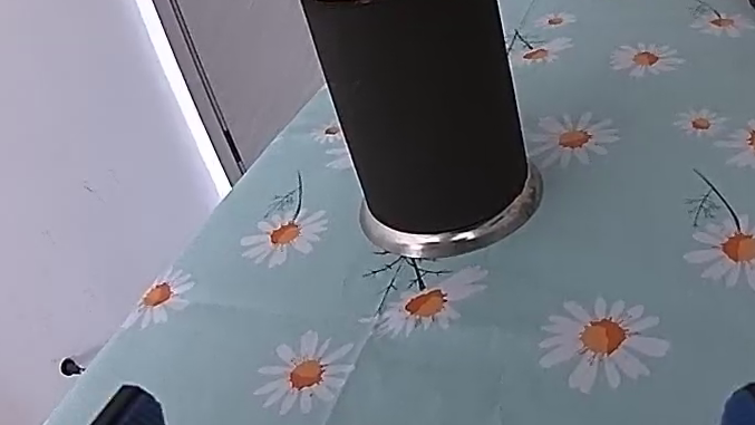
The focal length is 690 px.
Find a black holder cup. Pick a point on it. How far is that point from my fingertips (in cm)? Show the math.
Where the fingertips would meet: at (446, 393), depth ≈ 12.9 cm
Black holder cup: at (417, 70), depth ≈ 34.7 cm
Forward = object depth - fingertip depth = 34.7 - 12.9 = 21.8 cm
Right of the fingertips ≈ -1.3 cm
Down from the fingertips ≈ -10.5 cm
Total distance = √(forward² + right² + down²) = √(21.8² + (-1.3)² + (-10.5)²) = 24.2 cm
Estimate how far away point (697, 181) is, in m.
0.407
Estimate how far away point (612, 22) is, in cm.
61.9
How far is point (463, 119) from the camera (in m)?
0.369
